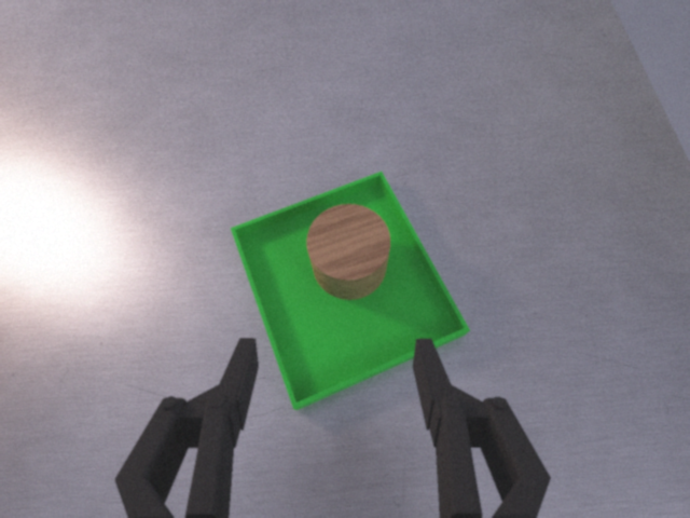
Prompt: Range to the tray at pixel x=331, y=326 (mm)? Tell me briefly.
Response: Approximately 296 millimeters.

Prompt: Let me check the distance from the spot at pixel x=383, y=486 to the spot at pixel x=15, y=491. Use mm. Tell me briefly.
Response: Roughly 238 millimeters in a straight line.

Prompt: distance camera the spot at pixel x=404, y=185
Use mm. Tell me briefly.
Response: Around 345 millimeters.

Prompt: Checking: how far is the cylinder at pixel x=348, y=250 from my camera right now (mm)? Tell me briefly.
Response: It's 271 millimeters away.

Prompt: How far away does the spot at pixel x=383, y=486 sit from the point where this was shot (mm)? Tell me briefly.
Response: It's about 257 millimeters away.

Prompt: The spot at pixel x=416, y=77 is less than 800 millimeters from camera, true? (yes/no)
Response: yes

